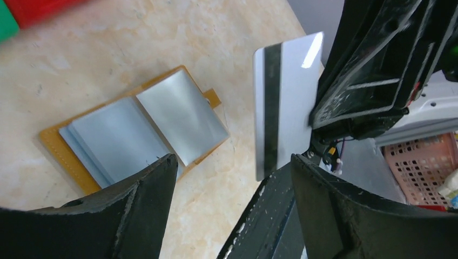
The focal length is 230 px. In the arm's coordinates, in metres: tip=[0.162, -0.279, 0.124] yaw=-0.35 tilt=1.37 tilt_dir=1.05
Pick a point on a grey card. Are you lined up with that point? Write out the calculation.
Grey card: at (283, 102)
Spot straight below the gripper: (157, 187)
Gap right in the image ~ 0.007 m
Gap up in the image ~ 0.026 m
Image right, in the arm's axes = (cos(yaw), sin(yaw)) = (cos(-0.35), sin(-0.35)) = (0.939, -0.343)
Image up, in the arm's axes = (-sin(yaw), cos(yaw)) = (0.343, 0.939)
Move = gap right * image right + gap up * image up = 0.007 * (0.939, -0.343) + 0.026 * (0.343, 0.939) = (0.015, 0.022) m
Target = tip + move = (0.162, -0.279) + (0.015, 0.022) = (0.177, -0.257) m
Distance to move = sqrt(0.015**2 + 0.022**2) = 0.027 m
Lined up (within 0.02 m)? 0.027 >= 0.02, so no
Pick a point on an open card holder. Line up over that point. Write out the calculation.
Open card holder: at (134, 129)
Spot straight below the gripper: (157, 187)
Gap right in the image ~ -0.035 m
Gap up in the image ~ 0.046 m
Image right, in the arm's axes = (cos(yaw), sin(yaw)) = (cos(-0.35), sin(-0.35)) = (0.939, -0.343)
Image up, in the arm's axes = (-sin(yaw), cos(yaw)) = (0.343, 0.939)
Move = gap right * image right + gap up * image up = -0.035 * (0.939, -0.343) + 0.046 * (0.343, 0.939) = (-0.017, 0.055) m
Target = tip + move = (0.162, -0.279) + (-0.017, 0.055) = (0.145, -0.224) m
Distance to move = sqrt((-0.017)**2 + 0.055**2) = 0.058 m
Lined up before moving (within 0.02 m)? 0.058 >= 0.02, so no
